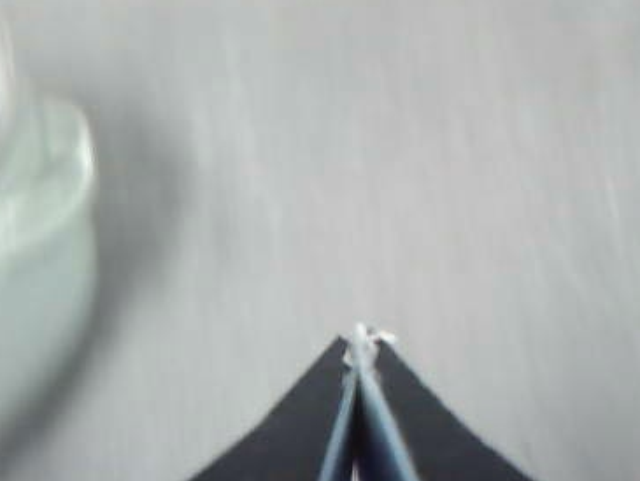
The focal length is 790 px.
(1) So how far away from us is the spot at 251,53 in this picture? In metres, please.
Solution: around 0.629 m
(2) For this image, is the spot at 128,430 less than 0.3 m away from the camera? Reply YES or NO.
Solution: NO
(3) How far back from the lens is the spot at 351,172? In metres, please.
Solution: around 0.520 m
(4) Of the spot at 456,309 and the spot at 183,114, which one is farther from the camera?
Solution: the spot at 183,114
